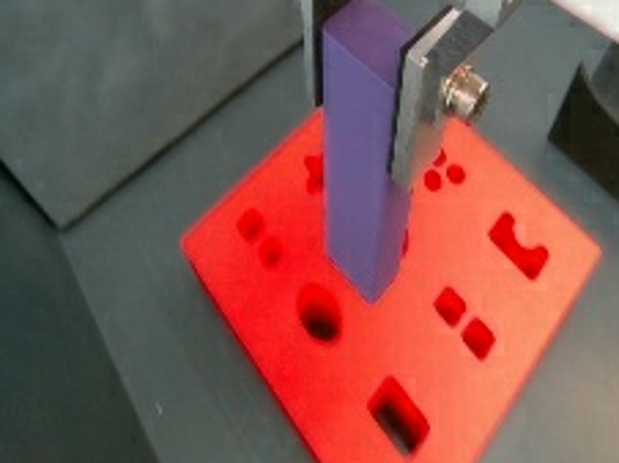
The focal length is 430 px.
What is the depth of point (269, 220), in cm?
33.5
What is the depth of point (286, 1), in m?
0.469
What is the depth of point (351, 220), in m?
0.179
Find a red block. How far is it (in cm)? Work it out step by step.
Location: (398, 398)
Opposite edges: (285, 408), (519, 174)
Size in the image = √((519 − 285)² + (408 − 174)²) = 331 px
Actual size ≈ 22.7 cm
Depth = focal length × actual size ÷ size in the image = 430 × 22.7 ÷ 331 = 29.5 cm
